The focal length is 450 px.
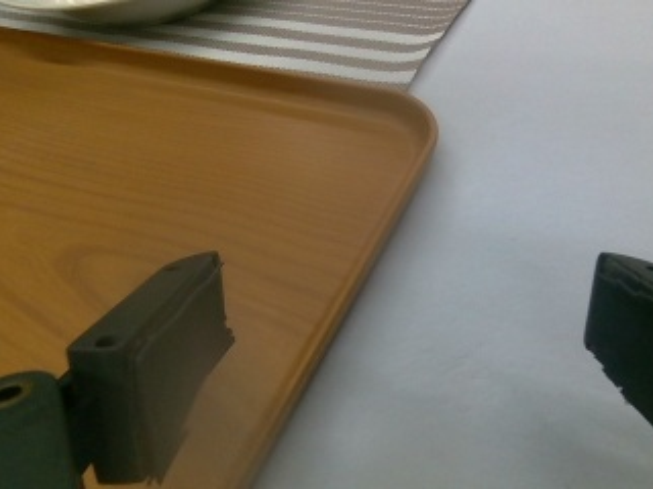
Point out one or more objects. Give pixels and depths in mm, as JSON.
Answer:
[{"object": "tray", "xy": [139, 153], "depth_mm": 212}]

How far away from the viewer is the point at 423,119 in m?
0.188

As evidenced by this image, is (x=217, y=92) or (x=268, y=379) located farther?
(x=217, y=92)

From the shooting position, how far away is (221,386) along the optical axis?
0.134 metres

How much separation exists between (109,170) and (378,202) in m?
0.123

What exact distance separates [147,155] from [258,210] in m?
0.070

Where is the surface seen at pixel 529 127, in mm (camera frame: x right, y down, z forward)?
(92, -53, 192)

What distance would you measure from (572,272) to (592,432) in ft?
0.174

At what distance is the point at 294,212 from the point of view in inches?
6.85

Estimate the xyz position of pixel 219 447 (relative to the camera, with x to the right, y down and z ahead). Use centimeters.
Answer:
(-2.9, 5.5, 12.3)

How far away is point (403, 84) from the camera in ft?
0.731

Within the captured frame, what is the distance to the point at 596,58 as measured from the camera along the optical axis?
0.219 m

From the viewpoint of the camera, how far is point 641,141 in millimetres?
176

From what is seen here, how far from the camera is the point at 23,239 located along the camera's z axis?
184 mm

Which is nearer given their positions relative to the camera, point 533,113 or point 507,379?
point 507,379

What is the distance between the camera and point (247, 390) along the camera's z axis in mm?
132

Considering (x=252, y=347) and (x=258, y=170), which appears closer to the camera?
(x=252, y=347)

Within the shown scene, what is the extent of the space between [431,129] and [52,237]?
158mm
